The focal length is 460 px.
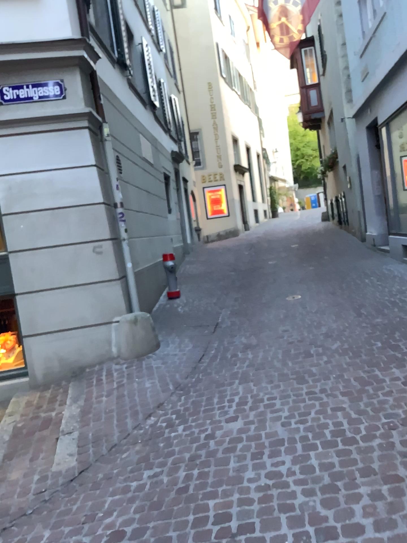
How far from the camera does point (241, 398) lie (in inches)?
138

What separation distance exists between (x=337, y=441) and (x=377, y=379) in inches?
33.1

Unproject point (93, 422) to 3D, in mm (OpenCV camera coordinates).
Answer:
(-885, 1267, 3699)

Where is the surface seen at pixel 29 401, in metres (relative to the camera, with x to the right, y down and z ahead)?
(-1.73, 1.36, 4.58)

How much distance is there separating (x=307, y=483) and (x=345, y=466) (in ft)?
0.76

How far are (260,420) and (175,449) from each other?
1.96ft

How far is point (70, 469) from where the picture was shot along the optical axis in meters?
3.12

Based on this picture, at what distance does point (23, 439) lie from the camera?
377cm

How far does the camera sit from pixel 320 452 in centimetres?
255

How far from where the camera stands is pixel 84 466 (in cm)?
309

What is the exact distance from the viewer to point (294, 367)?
387 cm

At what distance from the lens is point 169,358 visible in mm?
4805

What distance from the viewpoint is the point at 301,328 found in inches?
191

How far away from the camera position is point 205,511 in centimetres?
226

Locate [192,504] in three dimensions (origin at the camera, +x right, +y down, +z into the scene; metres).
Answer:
(-0.05, 1.22, 2.34)
